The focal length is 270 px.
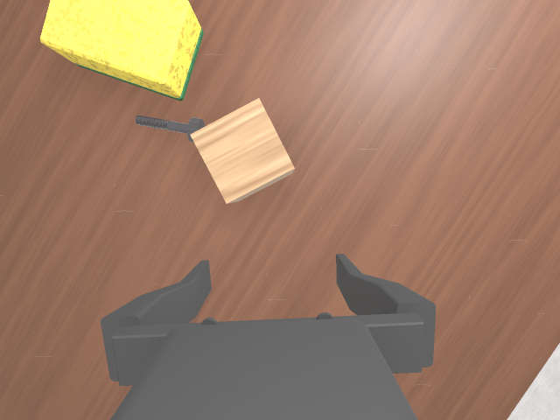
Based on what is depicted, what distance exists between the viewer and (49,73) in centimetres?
22.5

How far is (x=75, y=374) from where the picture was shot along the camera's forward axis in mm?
242

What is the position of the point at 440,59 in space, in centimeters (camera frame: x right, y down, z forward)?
(13.3, -12.5, 22.3)

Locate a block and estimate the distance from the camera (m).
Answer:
(243, 152), 0.178 m

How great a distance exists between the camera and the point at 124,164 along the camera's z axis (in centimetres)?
23.0

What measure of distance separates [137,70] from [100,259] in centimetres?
15.9

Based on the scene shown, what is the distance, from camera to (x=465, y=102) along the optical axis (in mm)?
225

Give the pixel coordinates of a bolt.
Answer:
(171,125)

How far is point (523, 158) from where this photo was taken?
0.228 metres

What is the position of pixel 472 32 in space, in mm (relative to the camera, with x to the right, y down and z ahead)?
(159, -146, 222)

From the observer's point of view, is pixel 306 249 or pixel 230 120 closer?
pixel 230 120

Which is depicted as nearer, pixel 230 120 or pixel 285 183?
pixel 230 120

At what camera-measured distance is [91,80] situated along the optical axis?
0.226 m

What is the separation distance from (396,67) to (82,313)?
34.4cm

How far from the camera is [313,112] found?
0.226 m

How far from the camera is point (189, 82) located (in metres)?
0.225

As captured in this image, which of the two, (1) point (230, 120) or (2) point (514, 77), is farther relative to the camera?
(2) point (514, 77)

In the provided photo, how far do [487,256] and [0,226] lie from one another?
42.5 centimetres

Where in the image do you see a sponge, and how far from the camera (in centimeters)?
(128, 40), 18.7 centimeters

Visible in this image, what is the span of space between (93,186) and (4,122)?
91mm
